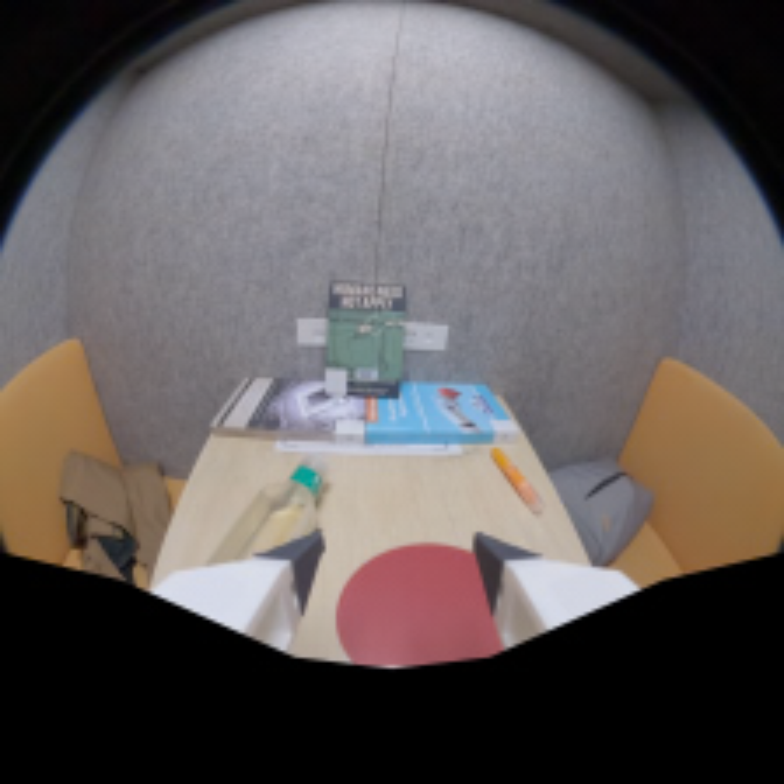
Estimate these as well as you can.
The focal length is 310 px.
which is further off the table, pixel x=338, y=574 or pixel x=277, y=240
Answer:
pixel x=277, y=240
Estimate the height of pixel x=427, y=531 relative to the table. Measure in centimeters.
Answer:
0.0
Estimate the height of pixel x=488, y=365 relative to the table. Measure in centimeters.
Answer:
6.8
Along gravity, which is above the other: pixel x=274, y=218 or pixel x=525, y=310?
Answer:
pixel x=274, y=218
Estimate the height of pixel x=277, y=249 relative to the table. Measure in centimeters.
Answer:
28.7
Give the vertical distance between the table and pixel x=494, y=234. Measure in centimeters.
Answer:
34.4
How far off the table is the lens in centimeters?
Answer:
28.2
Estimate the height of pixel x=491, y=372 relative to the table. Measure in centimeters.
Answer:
5.5
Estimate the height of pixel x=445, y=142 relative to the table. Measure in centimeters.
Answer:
52.7
